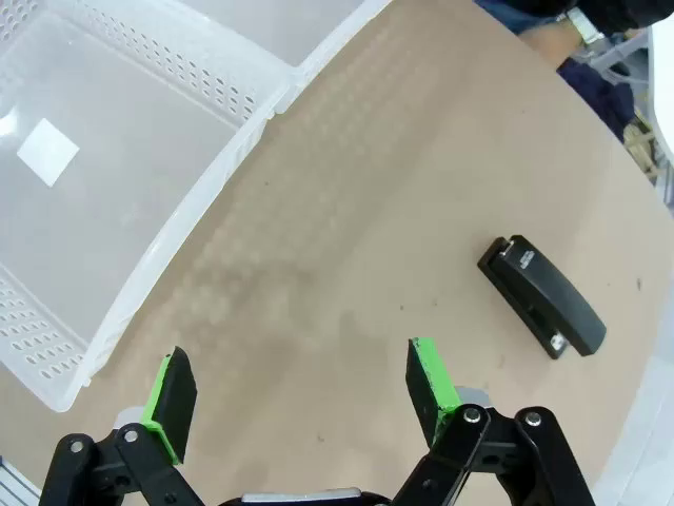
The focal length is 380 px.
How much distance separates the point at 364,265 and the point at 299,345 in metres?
0.07

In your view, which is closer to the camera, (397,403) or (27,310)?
(27,310)

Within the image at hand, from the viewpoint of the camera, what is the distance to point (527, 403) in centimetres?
28.5

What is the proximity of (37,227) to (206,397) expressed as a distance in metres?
0.17

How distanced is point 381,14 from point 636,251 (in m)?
0.37

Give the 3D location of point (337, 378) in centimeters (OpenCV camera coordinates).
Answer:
(0.0, 7.9, 25.0)

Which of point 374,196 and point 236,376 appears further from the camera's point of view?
point 374,196

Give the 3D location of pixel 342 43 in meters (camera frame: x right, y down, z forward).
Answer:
(0.003, -0.132, 0.207)

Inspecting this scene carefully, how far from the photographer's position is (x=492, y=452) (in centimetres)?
9.2

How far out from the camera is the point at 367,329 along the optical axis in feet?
0.85

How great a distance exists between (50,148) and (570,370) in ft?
1.54

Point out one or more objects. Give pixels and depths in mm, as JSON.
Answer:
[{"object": "black stapler", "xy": [541, 295], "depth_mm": 250}]

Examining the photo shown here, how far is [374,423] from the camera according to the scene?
25.3 centimetres

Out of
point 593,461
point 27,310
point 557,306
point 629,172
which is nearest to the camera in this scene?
point 27,310

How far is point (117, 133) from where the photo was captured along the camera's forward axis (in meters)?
0.23

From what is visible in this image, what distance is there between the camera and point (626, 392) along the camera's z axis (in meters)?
0.32

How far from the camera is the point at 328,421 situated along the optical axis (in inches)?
9.67

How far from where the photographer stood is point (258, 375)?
9.39 inches
